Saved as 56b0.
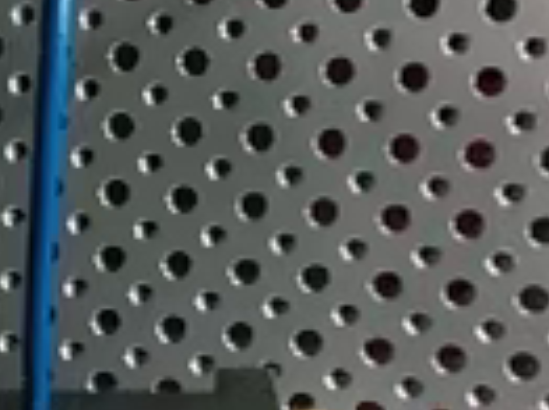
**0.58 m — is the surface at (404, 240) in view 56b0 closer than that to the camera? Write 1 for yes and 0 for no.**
1

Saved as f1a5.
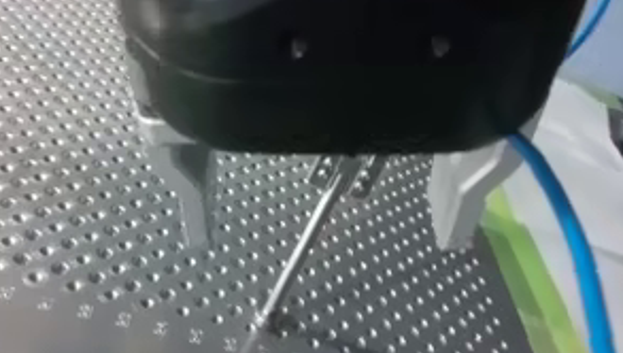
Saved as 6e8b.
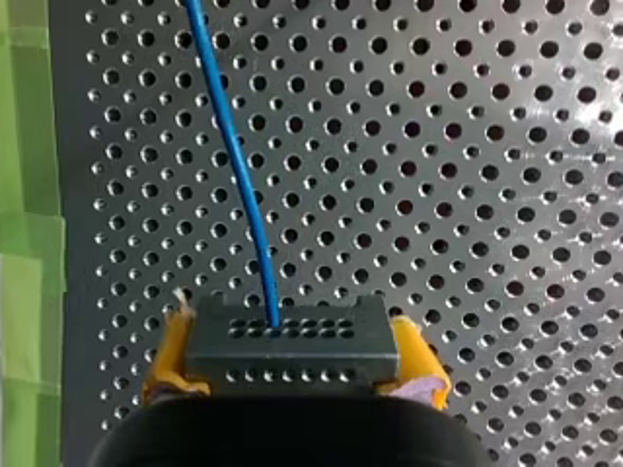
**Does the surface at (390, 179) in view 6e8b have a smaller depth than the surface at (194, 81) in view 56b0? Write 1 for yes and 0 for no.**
1

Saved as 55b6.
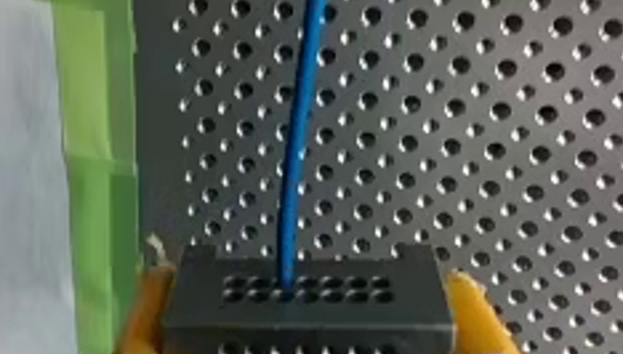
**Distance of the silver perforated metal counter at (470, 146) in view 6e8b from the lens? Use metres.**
Approximately 0.305 m.

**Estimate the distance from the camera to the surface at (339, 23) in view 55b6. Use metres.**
Approximately 0.360 m.

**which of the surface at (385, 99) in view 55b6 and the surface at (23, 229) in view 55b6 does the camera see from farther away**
The surface at (23, 229) in view 55b6.

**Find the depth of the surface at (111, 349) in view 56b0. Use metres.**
Approximately 0.380 m.

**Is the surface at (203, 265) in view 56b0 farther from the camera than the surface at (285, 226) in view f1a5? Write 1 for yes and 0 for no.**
0

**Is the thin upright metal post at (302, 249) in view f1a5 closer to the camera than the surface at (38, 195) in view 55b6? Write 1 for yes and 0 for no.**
1

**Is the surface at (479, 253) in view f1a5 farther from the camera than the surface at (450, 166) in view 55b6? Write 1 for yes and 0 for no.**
1

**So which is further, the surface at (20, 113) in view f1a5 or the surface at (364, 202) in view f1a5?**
The surface at (364, 202) in view f1a5.

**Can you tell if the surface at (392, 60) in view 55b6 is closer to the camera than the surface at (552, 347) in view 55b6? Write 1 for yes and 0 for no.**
1

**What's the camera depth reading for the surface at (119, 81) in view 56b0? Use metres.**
Approximately 0.364 m.

